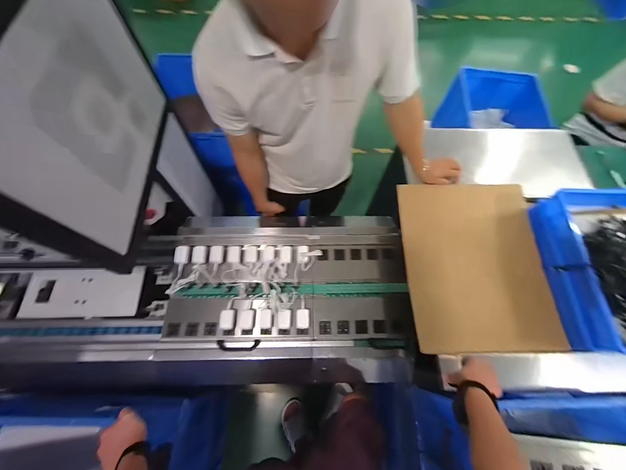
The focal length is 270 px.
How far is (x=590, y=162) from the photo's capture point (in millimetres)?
1072

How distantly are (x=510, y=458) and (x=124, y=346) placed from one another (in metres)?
1.03

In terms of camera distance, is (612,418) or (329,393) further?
(329,393)

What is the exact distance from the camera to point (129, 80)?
73.6 cm

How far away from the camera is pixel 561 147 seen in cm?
103.6

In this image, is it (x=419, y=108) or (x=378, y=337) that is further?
(x=378, y=337)

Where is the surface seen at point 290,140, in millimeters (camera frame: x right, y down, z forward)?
(-57, -238, 685)

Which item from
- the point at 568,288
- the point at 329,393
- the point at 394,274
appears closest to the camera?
the point at 568,288

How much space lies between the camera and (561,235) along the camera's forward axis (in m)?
0.77

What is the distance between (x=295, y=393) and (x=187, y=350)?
68.1cm

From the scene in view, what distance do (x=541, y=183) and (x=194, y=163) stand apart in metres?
1.45

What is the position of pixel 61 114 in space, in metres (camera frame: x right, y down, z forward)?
(-0.493, -0.235, 0.532)

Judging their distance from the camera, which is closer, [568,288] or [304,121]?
[304,121]

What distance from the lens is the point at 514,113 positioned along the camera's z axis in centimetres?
154.2

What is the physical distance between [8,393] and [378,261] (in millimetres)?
1345

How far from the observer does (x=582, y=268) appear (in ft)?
2.30

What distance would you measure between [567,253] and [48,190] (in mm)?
1234

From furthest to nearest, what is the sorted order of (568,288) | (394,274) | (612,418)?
(394,274) > (568,288) > (612,418)

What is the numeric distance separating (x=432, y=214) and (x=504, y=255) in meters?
0.24

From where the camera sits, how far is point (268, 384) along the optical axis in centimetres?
133.0

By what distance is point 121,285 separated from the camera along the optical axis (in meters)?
1.05

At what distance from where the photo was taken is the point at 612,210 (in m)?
0.78

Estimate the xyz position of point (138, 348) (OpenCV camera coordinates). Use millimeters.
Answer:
(-562, 367, 878)
